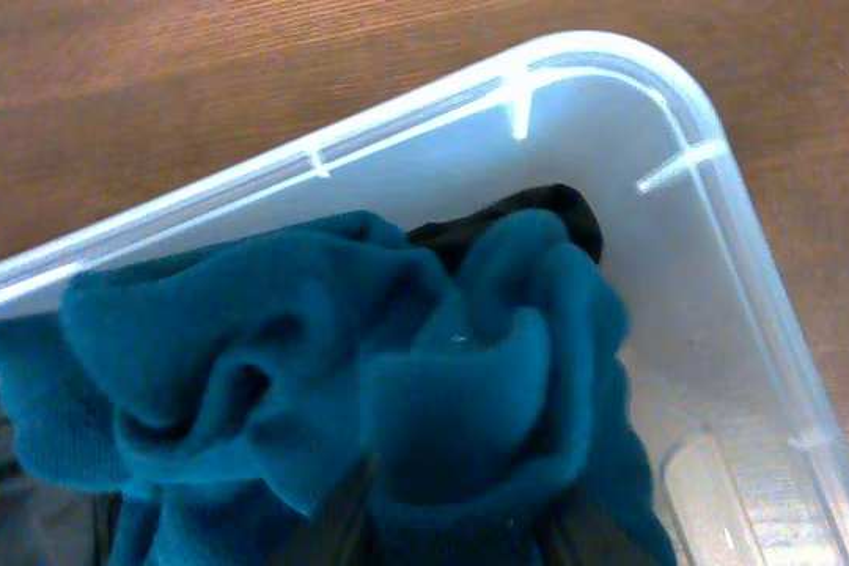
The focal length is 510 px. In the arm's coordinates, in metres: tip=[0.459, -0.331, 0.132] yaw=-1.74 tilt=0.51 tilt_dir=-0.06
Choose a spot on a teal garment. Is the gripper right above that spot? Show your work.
Teal garment: at (483, 422)
Where the gripper would land: (457, 464)
Gap right in the picture ≈ 0.005 m
Gap up in the picture ≈ 0.012 m
Picture right, in the arm's axes = (cos(yaw), sin(yaw)) = (cos(-1.74), sin(-1.74)) = (-0.168, -0.986)
Picture up, in the arm's axes = (-sin(yaw), cos(yaw)) = (0.986, -0.168)
Move = gap right × picture right + gap up × picture up = 0.005 × (-0.168, -0.986) + 0.012 × (0.986, -0.168) = (0.011, -0.007) m
New position = tip + move = (0.459, -0.331) + (0.011, -0.007) = (0.470, -0.338) m
Length of the move = √(0.011² + (-0.007)²) = 0.013 m
Lined up (within 0.02 m)? 0.013 < 0.02, so yes
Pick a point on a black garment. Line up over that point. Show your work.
Black garment: at (32, 524)
Where the gripper would land: (457, 464)
Gap right in the picture ≈ -0.155 m
Gap up in the picture ≈ -0.048 m
Picture right, in the arm's axes = (cos(yaw), sin(yaw)) = (cos(-1.74), sin(-1.74)) = (-0.168, -0.986)
Picture up, in the arm's axes = (-sin(yaw), cos(yaw)) = (0.986, -0.168)
Move = gap right × picture right + gap up × picture up = -0.155 × (-0.168, -0.986) + (-0.048) × (0.986, -0.168) = (-0.021, 0.161) m
New position = tip + move = (0.459, -0.331) + (-0.021, 0.161) = (0.438, -0.170) m
Length of the move = √((-0.021)² + 0.161²) = 0.162 m
Lined up before moving (within 0.02 m)? 0.162 ≥ 0.02, so no
